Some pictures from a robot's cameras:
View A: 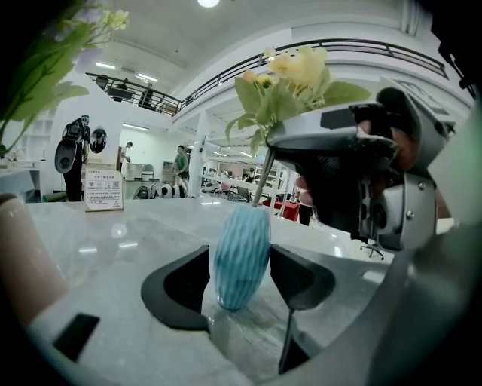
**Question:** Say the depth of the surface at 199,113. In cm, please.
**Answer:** 260.6 centimetres

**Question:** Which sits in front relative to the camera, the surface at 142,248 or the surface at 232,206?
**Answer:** the surface at 142,248

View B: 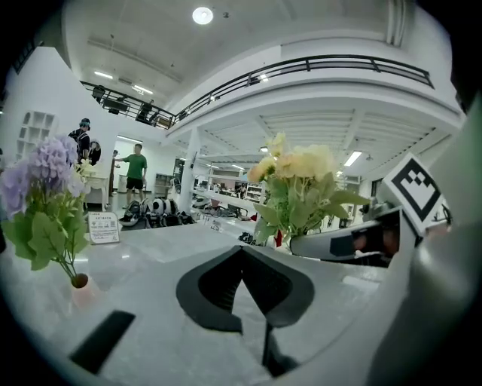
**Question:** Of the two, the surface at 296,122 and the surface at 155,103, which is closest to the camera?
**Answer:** the surface at 296,122

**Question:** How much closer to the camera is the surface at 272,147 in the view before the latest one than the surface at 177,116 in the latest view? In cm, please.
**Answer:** 397.4 centimetres

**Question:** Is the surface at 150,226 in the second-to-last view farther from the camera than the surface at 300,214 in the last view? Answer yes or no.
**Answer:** yes

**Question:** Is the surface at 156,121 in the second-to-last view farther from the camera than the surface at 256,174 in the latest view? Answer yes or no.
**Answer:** yes

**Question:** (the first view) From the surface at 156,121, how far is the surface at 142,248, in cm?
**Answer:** 523.3 centimetres

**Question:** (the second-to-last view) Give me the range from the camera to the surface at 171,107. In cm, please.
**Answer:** 380.8 centimetres

